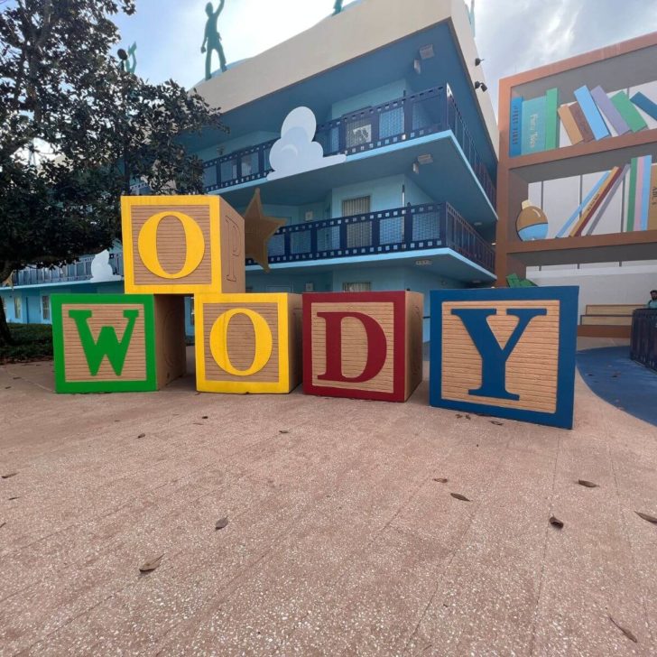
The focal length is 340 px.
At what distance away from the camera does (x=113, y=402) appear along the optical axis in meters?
5.44

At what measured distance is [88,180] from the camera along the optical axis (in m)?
10.8

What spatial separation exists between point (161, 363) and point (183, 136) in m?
13.0

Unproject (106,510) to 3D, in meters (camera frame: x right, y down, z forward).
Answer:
(-1.55, 1.26, 2.39)

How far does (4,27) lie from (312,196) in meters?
10.00

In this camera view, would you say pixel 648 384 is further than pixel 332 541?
Yes

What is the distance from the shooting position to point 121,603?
162 cm

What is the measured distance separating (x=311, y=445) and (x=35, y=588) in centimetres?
226

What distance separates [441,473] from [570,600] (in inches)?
52.1

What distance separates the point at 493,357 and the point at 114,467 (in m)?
4.37

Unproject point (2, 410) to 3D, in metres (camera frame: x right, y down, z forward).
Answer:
(-4.77, 1.19, 5.03)

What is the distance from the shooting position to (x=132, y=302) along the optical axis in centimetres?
596

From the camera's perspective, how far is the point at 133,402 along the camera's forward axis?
17.6 feet

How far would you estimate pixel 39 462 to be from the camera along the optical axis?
3.19 meters

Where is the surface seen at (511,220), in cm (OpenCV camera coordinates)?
(870, -514, 1639)

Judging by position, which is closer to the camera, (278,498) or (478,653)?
(478,653)

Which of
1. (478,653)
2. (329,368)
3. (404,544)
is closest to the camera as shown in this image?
(478,653)

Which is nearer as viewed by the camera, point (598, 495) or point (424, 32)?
point (598, 495)

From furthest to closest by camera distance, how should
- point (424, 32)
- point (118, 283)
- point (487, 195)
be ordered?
1. point (118, 283)
2. point (487, 195)
3. point (424, 32)

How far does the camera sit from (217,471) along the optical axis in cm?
297

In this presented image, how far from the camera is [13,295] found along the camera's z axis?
29234mm

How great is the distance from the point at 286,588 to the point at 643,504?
8.47 ft

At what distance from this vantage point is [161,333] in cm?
636
